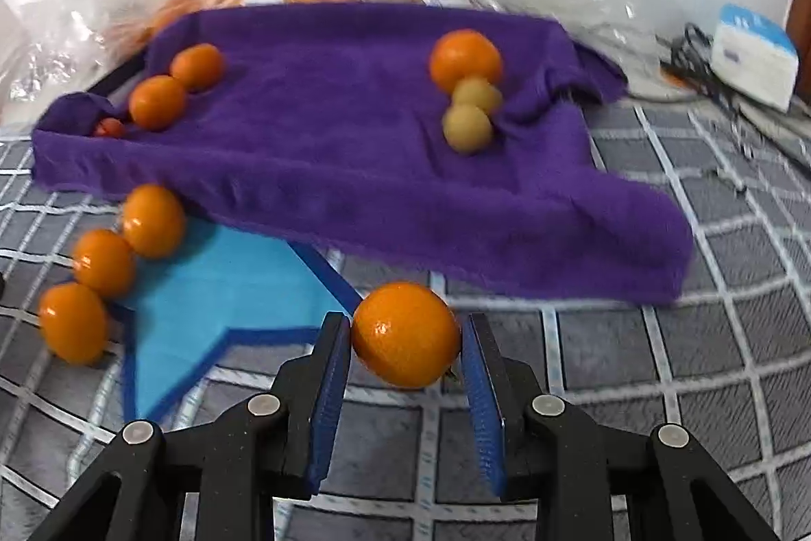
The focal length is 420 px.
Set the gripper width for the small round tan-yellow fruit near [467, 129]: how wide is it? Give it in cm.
Around 2.4 centimetres
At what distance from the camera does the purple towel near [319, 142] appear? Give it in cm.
Around 22.1 centimetres
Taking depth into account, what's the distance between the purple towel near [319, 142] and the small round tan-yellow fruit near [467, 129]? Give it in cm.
Around 7.9 centimetres
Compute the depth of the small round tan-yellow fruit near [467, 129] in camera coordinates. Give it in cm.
Around 19.9 centimetres
